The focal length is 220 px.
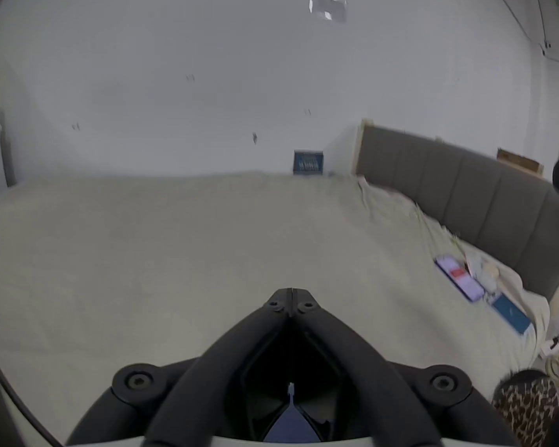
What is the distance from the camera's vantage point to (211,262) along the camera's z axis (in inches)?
18.76

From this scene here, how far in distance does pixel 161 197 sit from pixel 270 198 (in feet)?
1.322

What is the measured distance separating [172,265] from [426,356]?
0.525 metres

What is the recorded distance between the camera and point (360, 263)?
1.680 feet

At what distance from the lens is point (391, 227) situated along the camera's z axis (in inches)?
26.12

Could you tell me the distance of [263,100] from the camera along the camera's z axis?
97.3 cm

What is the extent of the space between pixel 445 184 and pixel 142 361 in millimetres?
936

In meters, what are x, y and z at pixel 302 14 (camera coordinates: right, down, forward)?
(0.101, -1.044, 0.771)

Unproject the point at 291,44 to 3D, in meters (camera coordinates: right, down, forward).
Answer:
(0.048, -0.875, 0.852)

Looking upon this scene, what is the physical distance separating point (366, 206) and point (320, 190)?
0.221 meters

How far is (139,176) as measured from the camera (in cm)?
97.4

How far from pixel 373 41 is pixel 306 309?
4.782 feet

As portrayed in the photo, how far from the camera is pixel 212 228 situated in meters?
0.593

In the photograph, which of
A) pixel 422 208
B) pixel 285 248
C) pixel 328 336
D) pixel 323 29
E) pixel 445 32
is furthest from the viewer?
pixel 445 32

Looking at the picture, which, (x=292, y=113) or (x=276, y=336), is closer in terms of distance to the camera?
(x=276, y=336)

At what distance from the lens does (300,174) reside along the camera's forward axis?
1.203 meters

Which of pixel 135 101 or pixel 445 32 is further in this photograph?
pixel 445 32

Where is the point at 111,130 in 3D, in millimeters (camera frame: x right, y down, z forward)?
(-842, -420, 825)

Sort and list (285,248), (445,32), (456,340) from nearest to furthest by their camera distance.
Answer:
(456,340) → (285,248) → (445,32)

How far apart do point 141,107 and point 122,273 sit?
2.756 ft

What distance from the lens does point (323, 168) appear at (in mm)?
1238

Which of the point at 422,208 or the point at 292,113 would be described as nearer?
the point at 422,208

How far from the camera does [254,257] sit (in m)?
0.506
